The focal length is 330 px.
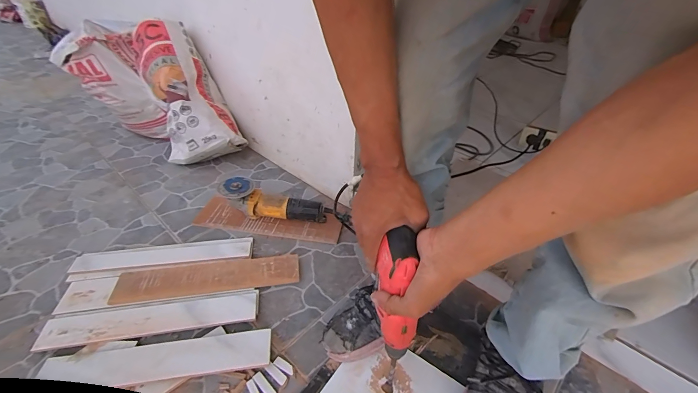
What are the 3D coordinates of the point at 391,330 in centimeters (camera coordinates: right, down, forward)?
(5.6, 17.7, 43.2)

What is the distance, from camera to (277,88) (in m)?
0.948

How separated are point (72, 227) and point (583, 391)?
4.012 feet

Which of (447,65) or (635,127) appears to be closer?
(635,127)

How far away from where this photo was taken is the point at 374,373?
22.62 inches

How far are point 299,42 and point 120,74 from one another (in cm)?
75.5

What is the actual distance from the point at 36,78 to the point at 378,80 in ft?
8.076

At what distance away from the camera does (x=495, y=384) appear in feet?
1.633

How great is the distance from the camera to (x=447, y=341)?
63.1 cm

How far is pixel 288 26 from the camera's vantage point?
79.0 cm

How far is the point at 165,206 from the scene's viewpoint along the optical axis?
94.9 cm

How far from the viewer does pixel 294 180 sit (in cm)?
106.3

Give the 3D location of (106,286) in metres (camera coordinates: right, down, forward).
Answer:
(-0.530, 0.197, 0.715)

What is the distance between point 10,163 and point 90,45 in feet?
1.664

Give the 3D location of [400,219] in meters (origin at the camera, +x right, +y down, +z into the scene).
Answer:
(0.061, 0.027, 0.392)

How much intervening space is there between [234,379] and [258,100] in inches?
30.35

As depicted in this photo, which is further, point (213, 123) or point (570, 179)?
point (213, 123)

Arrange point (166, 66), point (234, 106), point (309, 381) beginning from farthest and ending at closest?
1. point (234, 106)
2. point (166, 66)
3. point (309, 381)

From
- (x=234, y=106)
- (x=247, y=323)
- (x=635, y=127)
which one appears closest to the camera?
(x=635, y=127)

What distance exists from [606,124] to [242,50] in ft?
3.226

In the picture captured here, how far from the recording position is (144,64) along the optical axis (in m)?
1.061

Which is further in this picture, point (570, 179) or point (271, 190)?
point (271, 190)

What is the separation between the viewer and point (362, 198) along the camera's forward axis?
1.347 feet
